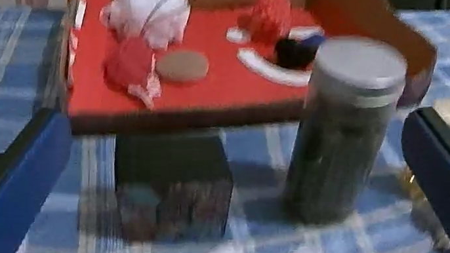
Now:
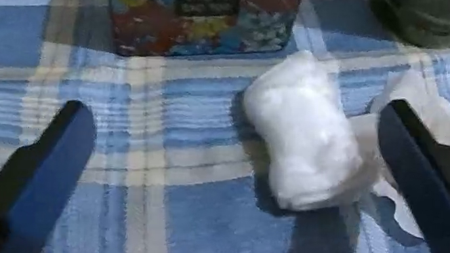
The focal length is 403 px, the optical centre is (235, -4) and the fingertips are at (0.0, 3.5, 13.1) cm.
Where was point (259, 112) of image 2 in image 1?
out of view
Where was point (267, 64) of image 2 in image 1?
[211, 246]
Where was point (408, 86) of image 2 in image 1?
out of view
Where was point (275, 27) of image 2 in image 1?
[215, 227]
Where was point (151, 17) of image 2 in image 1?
[143, 224]
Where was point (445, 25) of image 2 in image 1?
[332, 212]
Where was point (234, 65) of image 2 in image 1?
[192, 247]
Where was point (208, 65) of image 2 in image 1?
[178, 247]
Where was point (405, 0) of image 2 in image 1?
[303, 198]
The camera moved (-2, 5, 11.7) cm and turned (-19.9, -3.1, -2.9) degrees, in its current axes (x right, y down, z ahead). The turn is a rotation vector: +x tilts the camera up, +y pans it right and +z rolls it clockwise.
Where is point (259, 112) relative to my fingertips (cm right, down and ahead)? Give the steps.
In image 1: out of view, so can't triangulate
Estimated depth ≈ 12.4 cm
Right of the camera = (x - centre x) × depth / focal length = (259 - 235) × 12.4 / 403 = 0.7 cm
Down from the camera = (y - centre y) × depth / focal length = (112 - (-4)) × 12.4 / 403 = 3.6 cm
Offset = (right, down, depth) - fingertips = (0.7, 3.6, 12.4) - (0.0, 3.5, 13.1) = (0.7, 0.1, -0.7) cm
Between the fingers? yes
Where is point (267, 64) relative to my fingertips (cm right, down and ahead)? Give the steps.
In image 1: (211, 246)
Lens distortion: too large to triangulate
Estimated depth ≈ 15.4 cm
Right of the camera = (x - centre x) × depth / focal length = (267 - 235) × 15.4 / 403 = 1.2 cm
Down from the camera = (y - centre y) × depth / focal length = (64 - (-4)) × 15.4 / 403 = 2.6 cm
Offset = (right, down, depth) - fingertips = (1.2, 2.6, 15.4) - (0.0, 3.5, 13.1) = (1.2, -0.9, 2.3) cm
Between the fingers? no
